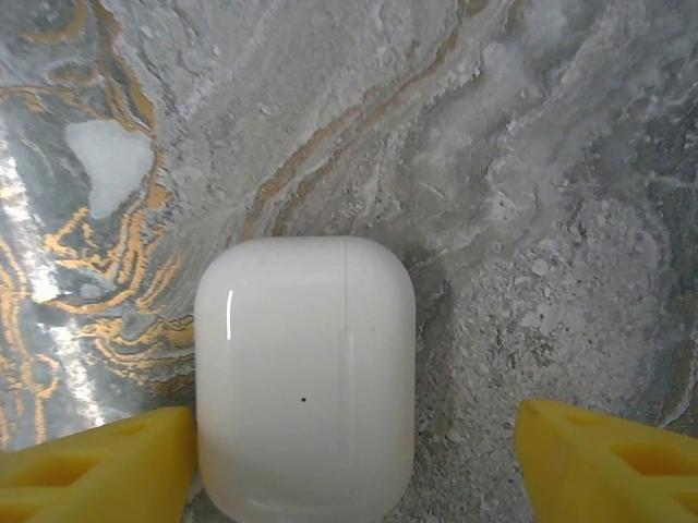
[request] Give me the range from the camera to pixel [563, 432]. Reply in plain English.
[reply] Measured from the camera, pixel [563, 432] is 0.074 m away.
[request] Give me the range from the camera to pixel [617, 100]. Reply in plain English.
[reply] Measured from the camera, pixel [617, 100] is 0.101 m away.
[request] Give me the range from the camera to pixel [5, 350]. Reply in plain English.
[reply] Measured from the camera, pixel [5, 350] is 0.095 m away.
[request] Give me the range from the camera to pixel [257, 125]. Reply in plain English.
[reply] Measured from the camera, pixel [257, 125] is 0.096 m away.
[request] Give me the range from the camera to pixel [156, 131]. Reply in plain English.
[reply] Measured from the camera, pixel [156, 131] is 0.094 m away.
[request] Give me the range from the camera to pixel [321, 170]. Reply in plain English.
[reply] Measured from the camera, pixel [321, 170] is 0.097 m away.
